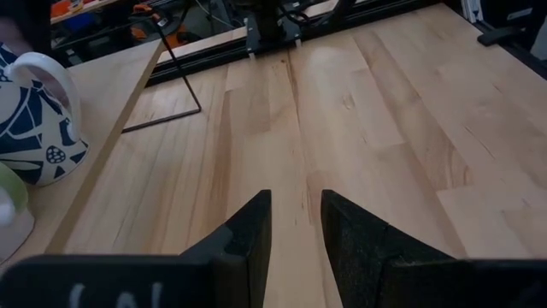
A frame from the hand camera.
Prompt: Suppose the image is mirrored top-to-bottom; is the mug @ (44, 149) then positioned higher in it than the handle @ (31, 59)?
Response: Yes

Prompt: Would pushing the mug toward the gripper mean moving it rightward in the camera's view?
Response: Yes

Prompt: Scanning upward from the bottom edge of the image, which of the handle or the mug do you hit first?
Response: The mug

